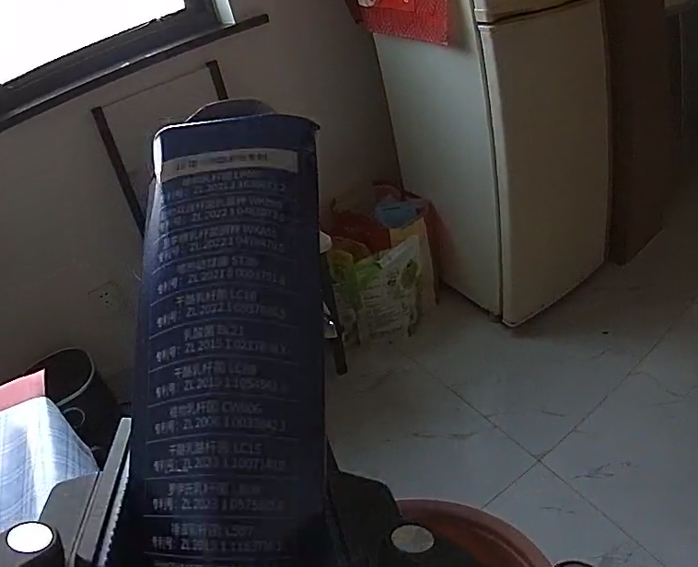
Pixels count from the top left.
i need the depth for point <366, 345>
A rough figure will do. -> 1.7 m
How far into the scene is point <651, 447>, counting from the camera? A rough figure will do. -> 1.2 m
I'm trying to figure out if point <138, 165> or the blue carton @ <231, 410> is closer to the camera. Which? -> the blue carton @ <231, 410>
